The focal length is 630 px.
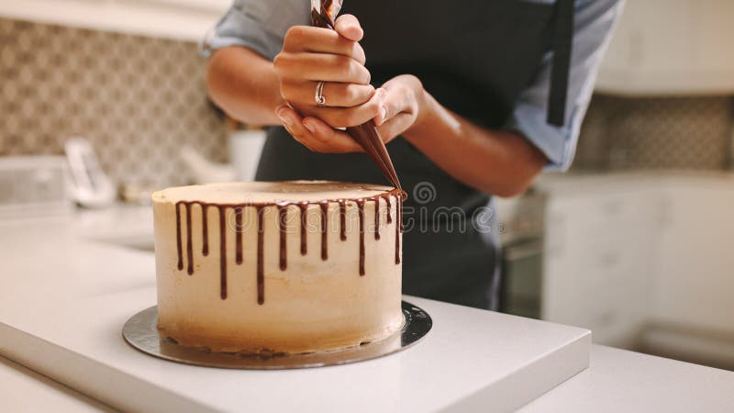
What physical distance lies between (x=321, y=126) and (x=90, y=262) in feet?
2.32

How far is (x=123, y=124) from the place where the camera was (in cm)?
249

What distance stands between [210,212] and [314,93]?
192mm

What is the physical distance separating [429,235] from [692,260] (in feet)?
9.99

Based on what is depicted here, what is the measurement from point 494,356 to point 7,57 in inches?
84.5

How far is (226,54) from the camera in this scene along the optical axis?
1208 millimetres

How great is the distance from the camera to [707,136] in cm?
417

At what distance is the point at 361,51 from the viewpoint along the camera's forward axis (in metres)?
0.77

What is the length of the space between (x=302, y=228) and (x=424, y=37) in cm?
66

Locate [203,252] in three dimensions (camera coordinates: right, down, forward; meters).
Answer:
(-0.18, 0.05, 0.71)

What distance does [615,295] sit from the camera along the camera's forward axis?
3.51 metres

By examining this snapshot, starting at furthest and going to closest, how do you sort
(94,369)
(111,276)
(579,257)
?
(579,257) → (111,276) → (94,369)

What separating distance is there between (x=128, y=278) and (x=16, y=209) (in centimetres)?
120

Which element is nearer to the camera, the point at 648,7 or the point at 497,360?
the point at 497,360

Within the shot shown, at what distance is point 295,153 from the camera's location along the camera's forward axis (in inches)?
49.1

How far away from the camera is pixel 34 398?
2.15 ft

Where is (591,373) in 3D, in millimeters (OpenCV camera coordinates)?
(259, 193, 726)

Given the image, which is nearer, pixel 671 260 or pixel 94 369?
pixel 94 369

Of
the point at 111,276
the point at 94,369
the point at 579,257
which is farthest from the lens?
the point at 579,257

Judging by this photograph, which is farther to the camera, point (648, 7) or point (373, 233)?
point (648, 7)

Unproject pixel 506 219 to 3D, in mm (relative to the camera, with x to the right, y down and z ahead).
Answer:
(641, 61, 2881)

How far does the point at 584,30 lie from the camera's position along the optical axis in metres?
1.23

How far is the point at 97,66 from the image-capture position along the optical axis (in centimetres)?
240
